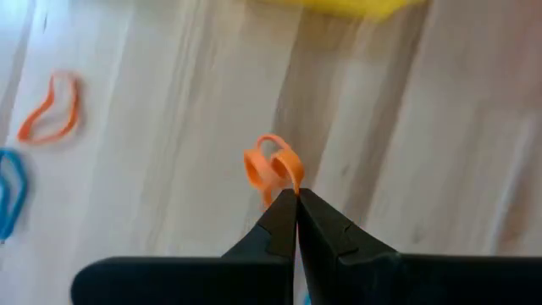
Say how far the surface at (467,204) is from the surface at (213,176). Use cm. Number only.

18.6

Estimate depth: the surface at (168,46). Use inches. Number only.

8.5

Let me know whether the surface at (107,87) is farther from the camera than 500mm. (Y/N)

N.

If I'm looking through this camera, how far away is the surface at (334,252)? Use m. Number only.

0.061

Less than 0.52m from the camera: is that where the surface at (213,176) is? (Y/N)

Y.

